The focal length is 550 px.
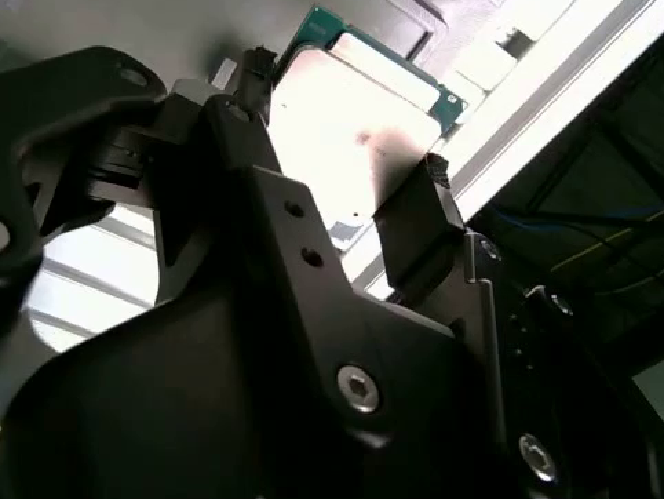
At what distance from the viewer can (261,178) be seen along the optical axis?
9.4 centimetres

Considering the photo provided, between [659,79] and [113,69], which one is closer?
[113,69]

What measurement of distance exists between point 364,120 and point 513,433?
93mm

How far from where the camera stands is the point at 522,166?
239 mm

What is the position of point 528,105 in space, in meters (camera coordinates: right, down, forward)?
(0.078, -0.057, 0.223)

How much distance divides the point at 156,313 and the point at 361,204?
3.91 inches

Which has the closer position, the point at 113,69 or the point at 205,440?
the point at 205,440

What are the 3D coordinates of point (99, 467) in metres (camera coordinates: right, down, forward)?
(-0.024, 0.022, 0.054)

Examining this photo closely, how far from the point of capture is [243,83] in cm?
13.3

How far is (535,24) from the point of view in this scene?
0.202 m

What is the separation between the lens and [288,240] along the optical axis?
84 millimetres

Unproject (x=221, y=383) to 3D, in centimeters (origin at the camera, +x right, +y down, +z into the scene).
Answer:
(-1.4, 1.7, 6.9)

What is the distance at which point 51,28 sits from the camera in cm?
17.9

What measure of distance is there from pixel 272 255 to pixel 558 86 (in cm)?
18.1

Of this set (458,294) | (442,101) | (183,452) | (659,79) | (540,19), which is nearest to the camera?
(183,452)

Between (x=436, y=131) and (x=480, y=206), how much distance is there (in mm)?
104

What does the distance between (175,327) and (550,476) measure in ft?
0.183

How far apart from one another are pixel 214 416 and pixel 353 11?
0.506 ft

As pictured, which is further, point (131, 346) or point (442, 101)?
point (442, 101)

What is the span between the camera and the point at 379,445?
6.6 centimetres

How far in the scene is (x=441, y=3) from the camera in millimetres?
189

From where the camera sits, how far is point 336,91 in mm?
141

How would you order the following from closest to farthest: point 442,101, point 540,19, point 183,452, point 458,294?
point 183,452
point 458,294
point 442,101
point 540,19
